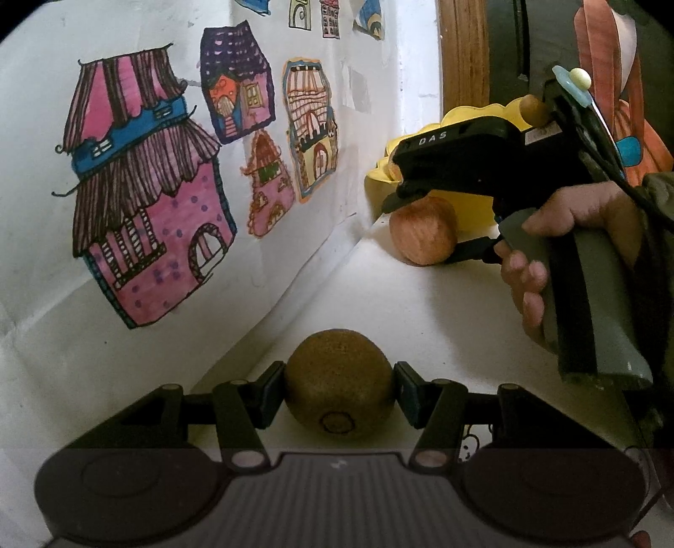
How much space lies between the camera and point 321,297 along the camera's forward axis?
252mm

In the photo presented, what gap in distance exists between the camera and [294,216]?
20.2 cm

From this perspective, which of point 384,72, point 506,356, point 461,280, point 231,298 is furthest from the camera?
point 384,72

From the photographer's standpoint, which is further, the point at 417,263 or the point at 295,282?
the point at 417,263

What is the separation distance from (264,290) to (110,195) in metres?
0.105

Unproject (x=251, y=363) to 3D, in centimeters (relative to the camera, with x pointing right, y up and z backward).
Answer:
(-5.5, -4.5, -18.7)

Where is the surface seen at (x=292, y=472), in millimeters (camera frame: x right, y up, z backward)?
(-9, -35, -53)

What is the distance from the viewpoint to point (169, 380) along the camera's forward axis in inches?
4.84

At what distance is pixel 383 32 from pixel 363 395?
433mm

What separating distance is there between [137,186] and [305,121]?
136 millimetres

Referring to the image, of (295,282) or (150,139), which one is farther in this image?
(295,282)

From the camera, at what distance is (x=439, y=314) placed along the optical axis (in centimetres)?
23.1

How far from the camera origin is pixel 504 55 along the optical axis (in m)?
0.462

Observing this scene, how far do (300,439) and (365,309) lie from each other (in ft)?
0.375

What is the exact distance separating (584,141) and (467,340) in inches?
5.99

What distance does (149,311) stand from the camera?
0.114 m

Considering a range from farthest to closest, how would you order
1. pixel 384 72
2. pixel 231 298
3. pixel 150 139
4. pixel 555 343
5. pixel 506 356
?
pixel 384 72
pixel 506 356
pixel 231 298
pixel 555 343
pixel 150 139

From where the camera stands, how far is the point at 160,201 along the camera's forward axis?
0.110 metres

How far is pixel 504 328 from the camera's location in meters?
0.213

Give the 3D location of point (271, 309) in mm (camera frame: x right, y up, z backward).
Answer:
(-44, -11, -204)

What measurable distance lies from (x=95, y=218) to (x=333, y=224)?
0.680 ft

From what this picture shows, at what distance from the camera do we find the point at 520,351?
19.3cm

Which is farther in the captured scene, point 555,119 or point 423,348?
point 423,348
